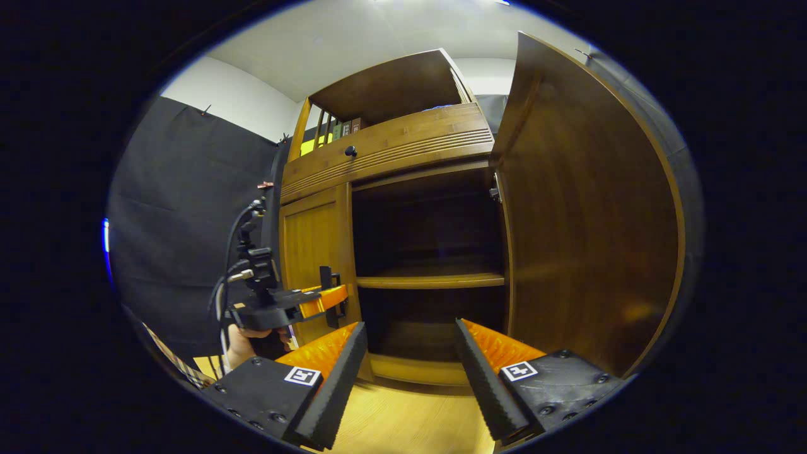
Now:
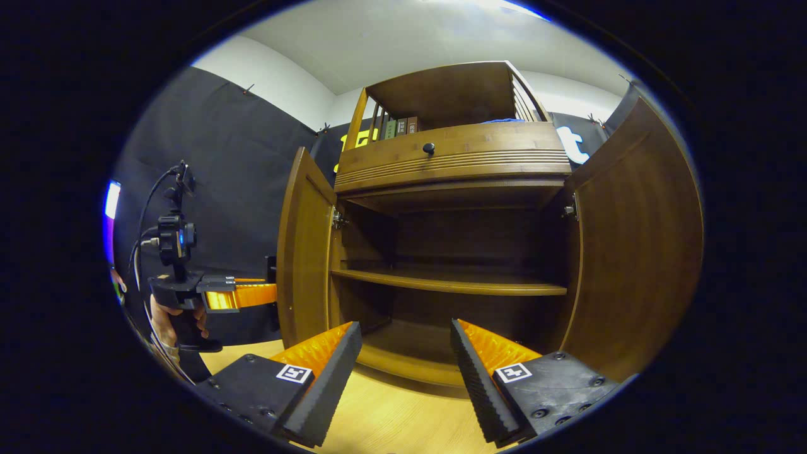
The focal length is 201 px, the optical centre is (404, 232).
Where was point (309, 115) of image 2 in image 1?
[269, 126]
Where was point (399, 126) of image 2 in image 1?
[344, 129]
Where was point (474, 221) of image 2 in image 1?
[423, 213]
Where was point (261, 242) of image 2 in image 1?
[235, 257]
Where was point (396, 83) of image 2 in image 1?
[336, 88]
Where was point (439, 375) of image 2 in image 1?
[400, 369]
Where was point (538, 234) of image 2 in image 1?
[490, 220]
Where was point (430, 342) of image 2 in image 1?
[397, 336]
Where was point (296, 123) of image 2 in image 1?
[255, 137]
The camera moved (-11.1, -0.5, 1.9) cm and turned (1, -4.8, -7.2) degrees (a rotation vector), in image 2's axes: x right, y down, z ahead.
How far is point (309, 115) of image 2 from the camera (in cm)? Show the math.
Same point in image 1: (269, 126)
Lens distortion: too large to triangulate
Depth by eye ≈ 156.9 cm
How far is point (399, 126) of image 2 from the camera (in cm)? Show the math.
Same point in image 1: (344, 129)
Lens distortion: too large to triangulate
Depth by eye ≈ 74.7 cm
